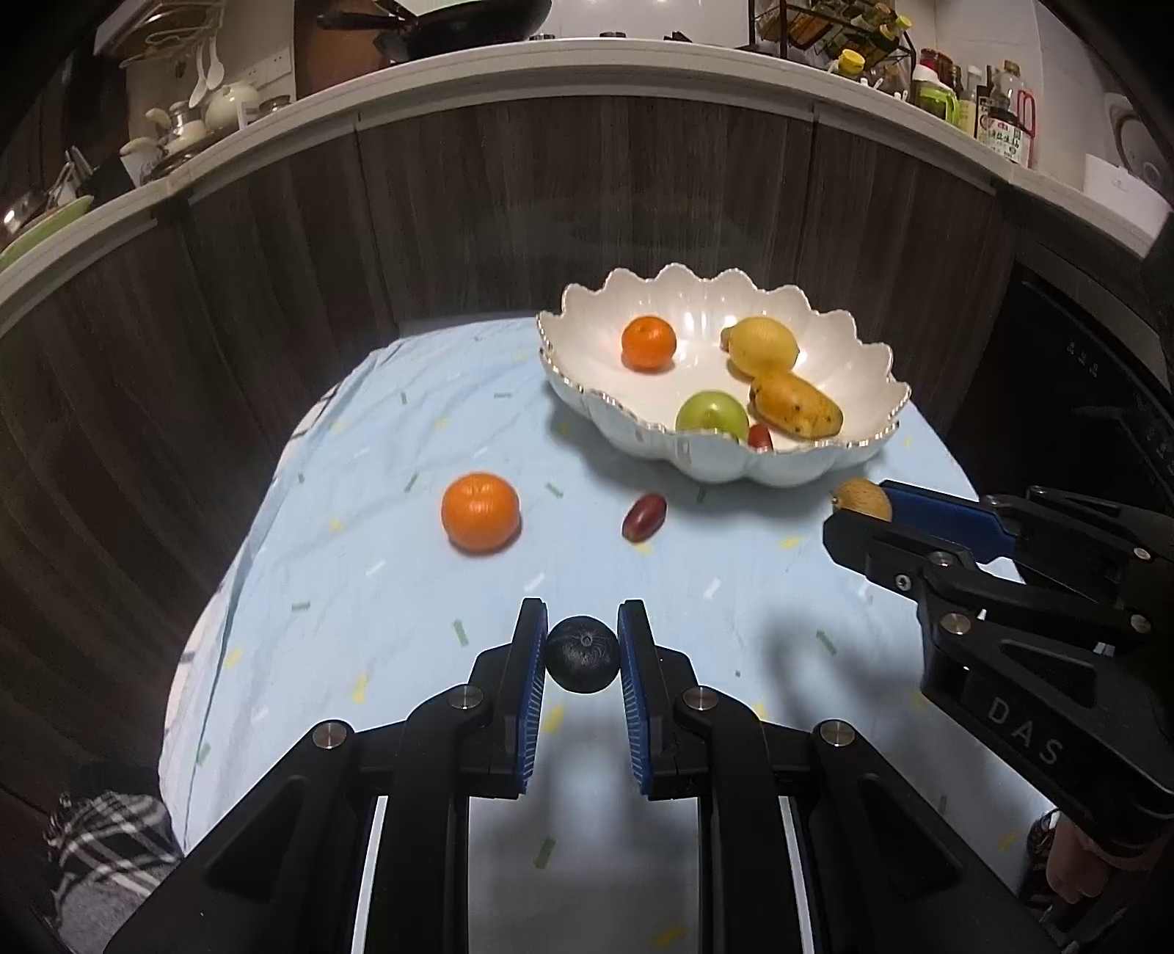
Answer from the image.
- Pulling the lemon toward the side edge of the photo it's closest to: left or right?
- right
- Raising the minimum range of a depth filter until one of the small dark round fruit @ (582, 655) or the mango is dropped, which goes first?
- the small dark round fruit
- Which piece, right or left, would the small dark round fruit @ (582, 655) land in if the picture were sliced top to bottom at a point between the small dark round fruit @ (582, 655) and the lemon?
- left
- Is the mango farther from the right or left edge of the photo?
- left
- In a pixel editor, which arrow, left or right, would you hold to drag a marker placed on the mango over to the small dark round fruit @ (582, 655)?
- left
